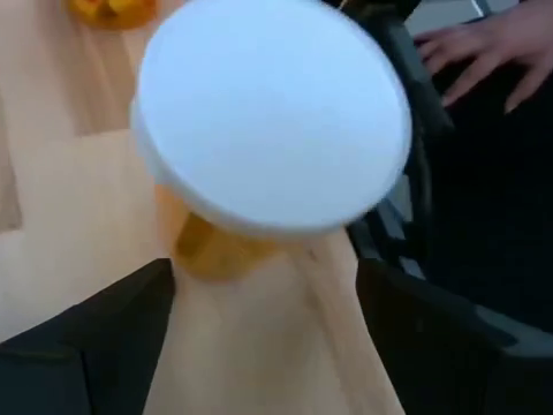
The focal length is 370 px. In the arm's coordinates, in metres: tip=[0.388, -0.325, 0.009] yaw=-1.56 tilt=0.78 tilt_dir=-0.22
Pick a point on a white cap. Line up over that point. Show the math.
White cap: pixel (275, 115)
Where the gripper would land: (261, 282)
Gap right in the image: about -0.015 m (as if seen from straight overhead; perspective puts the point's pixel right of the landing spot)
Gap up in the image: about 0.014 m
Image right, in the arm's axes = (cos(yaw), sin(yaw)) = (cos(-1.56), sin(-1.56)) = (0.011, -1.000)
Image up, in the arm's axes = (-sin(yaw), cos(yaw)) = (1.000, 0.011)
Move = gap right * image right + gap up * image up = -0.015 * (0.011, -1.000) + 0.014 * (1.000, 0.011) = (0.014, 0.015) m
New position = tip + move = (0.388, -0.325) + (0.014, 0.015) = (0.402, -0.310) m
Length of the move = sqrt(0.014^2 + 0.015^2) = 0.021 m
Lined up before moving (within 0.02 m)? 0.021 >= 0.02, so no
